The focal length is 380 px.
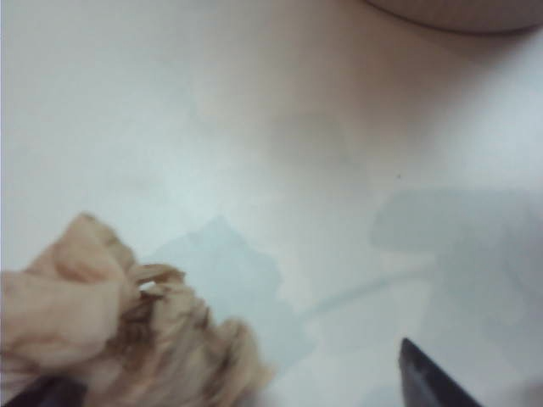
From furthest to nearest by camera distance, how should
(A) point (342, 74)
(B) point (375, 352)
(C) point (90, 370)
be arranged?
(A) point (342, 74)
(B) point (375, 352)
(C) point (90, 370)

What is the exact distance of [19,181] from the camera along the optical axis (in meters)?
0.142

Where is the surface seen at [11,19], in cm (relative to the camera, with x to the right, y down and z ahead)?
(-11.8, -8.2, 16.9)

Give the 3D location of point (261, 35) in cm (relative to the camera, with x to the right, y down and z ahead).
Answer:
(-0.8, -8.2, 18.6)

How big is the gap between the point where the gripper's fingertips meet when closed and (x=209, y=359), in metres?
0.022

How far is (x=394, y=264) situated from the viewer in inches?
5.91

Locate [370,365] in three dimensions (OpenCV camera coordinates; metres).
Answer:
(0.032, 0.056, 0.134)

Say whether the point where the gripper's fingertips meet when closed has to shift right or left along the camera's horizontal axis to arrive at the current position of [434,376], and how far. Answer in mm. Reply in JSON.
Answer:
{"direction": "right", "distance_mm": 41}

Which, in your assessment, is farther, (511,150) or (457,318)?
(511,150)

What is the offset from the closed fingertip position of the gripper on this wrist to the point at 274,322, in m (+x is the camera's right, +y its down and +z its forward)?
(0.008, 0.004, 0.041)

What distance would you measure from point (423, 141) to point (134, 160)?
0.410ft

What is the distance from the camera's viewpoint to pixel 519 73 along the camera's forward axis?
0.659 feet

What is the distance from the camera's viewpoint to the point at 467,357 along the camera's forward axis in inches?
5.52

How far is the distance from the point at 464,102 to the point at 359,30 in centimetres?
6.3

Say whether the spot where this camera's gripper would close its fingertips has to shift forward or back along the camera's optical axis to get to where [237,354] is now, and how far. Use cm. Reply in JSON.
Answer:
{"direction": "forward", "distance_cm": 2.6}

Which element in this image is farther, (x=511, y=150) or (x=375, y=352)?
(x=511, y=150)

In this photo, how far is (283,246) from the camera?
0.481 ft

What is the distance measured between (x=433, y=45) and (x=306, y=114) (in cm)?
8.4

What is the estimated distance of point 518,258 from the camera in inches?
6.26

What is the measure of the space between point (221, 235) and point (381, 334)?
6.9 cm

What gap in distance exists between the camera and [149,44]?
0.174m

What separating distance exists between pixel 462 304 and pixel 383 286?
3.1 cm

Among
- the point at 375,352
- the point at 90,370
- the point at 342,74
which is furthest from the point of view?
the point at 342,74

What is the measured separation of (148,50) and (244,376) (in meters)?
0.141

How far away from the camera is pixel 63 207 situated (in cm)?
14.1

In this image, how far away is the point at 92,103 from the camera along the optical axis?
0.159 metres

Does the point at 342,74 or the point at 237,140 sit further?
the point at 342,74
